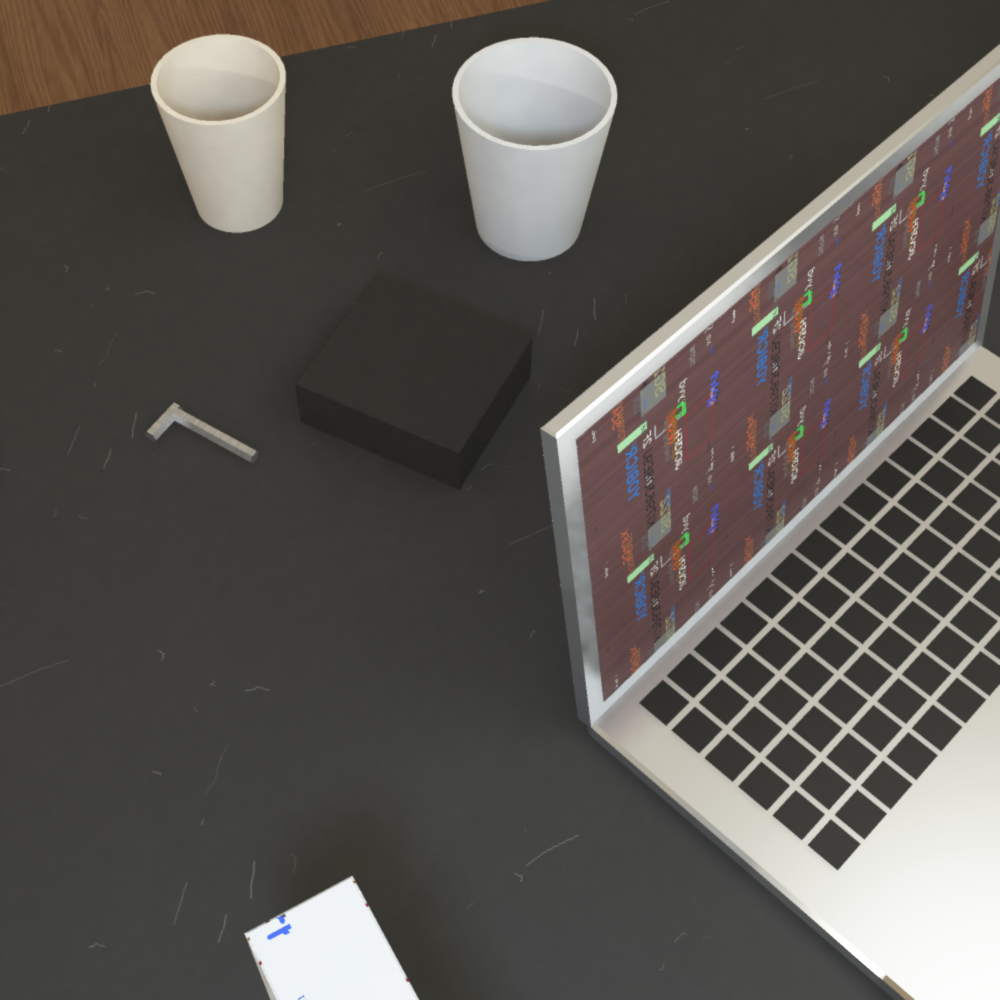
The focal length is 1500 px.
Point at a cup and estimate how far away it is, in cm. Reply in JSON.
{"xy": [532, 110], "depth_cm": 83.0}
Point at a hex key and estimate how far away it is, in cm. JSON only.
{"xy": [200, 429], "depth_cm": 76.3}
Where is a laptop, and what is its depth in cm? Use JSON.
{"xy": [817, 556], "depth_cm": 71.9}
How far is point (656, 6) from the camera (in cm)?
96.2
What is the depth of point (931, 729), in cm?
67.0
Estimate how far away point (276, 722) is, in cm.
68.0
